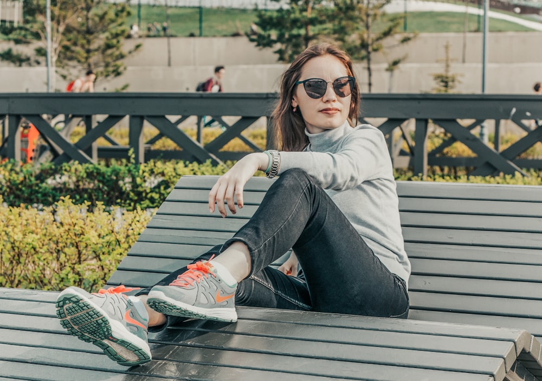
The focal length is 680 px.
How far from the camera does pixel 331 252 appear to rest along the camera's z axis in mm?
2410

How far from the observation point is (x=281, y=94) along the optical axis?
3.04 metres

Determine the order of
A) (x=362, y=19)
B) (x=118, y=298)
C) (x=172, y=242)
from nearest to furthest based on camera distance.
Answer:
1. (x=118, y=298)
2. (x=172, y=242)
3. (x=362, y=19)

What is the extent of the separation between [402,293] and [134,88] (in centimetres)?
2551

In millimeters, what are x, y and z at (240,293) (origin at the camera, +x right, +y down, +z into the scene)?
(-108, 368, 2447)

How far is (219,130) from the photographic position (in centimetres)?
1938

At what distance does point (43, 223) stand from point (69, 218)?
0.30 m

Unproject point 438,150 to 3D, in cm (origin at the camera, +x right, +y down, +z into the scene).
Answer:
(233, -55, 949)

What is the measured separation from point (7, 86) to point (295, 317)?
2661 centimetres

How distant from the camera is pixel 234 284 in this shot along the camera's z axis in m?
2.21

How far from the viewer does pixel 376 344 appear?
2.05m

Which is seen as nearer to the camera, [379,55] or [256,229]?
[256,229]

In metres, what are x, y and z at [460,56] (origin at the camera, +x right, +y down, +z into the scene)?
(7.35, -5.17, 26.42)

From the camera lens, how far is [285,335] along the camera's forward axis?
215 cm

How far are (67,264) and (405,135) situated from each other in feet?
16.6

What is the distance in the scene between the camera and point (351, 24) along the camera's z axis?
24.6 metres

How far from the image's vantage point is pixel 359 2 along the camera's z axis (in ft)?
80.2

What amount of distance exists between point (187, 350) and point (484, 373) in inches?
34.7

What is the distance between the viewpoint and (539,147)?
43.2 feet

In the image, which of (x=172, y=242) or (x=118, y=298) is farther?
(x=172, y=242)

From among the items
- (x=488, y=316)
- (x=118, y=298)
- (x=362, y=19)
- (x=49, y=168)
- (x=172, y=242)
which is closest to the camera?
(x=118, y=298)

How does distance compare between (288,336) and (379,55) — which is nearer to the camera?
(288,336)

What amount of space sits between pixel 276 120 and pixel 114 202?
426 centimetres
